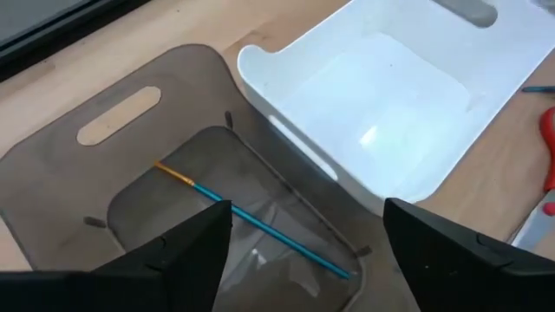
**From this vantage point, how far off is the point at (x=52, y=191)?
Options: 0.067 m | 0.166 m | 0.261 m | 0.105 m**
0.166 m

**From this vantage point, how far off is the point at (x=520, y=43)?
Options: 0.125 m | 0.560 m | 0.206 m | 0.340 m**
0.206 m

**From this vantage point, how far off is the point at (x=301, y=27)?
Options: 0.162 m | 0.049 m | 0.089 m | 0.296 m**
0.296 m

